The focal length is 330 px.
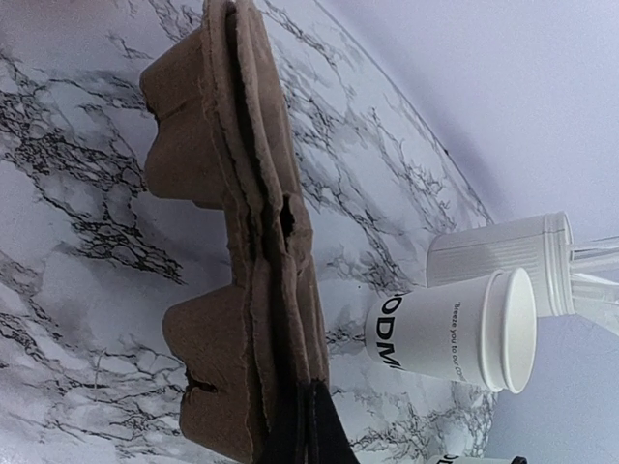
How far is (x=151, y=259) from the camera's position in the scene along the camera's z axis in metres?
0.17

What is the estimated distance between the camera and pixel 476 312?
7.30 inches

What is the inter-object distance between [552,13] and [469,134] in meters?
0.22

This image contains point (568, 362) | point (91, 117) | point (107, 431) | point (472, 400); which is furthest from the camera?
point (568, 362)

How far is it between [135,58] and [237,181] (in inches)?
6.32

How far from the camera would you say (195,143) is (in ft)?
0.35

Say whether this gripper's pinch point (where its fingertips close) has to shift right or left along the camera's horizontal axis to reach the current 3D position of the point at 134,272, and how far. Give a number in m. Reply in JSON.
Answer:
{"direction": "left", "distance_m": 0.091}

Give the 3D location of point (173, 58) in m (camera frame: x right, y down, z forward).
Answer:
(-0.050, -0.067, 0.113)

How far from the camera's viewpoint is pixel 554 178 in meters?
0.42

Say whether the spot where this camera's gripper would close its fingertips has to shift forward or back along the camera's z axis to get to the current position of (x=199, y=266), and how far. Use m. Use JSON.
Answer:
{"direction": "forward", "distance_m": 0.096}

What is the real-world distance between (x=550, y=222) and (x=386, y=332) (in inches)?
7.58

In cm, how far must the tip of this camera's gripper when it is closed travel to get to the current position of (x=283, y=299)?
3.4

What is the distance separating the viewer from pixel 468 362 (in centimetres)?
18.5

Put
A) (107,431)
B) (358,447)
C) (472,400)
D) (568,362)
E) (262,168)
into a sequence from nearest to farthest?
1. (262,168)
2. (107,431)
3. (358,447)
4. (472,400)
5. (568,362)

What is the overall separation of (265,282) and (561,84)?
0.44 metres

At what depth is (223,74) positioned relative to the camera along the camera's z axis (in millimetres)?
86

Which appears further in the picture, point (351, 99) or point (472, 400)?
point (472, 400)

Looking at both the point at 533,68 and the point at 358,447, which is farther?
the point at 533,68

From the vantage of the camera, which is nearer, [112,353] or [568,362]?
[112,353]

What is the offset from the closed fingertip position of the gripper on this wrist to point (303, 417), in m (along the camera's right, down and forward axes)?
(-0.001, -0.005, -0.020)

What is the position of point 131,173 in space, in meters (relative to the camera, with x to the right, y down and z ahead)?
(-0.097, -0.032, 0.171)

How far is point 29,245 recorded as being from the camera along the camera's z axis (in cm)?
12.9

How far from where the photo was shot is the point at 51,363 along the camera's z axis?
12.5 cm

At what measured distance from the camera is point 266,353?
0.283ft

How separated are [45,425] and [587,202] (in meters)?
0.71

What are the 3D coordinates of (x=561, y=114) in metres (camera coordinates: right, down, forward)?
(0.348, -0.153, 0.334)

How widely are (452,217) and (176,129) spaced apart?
0.38 metres
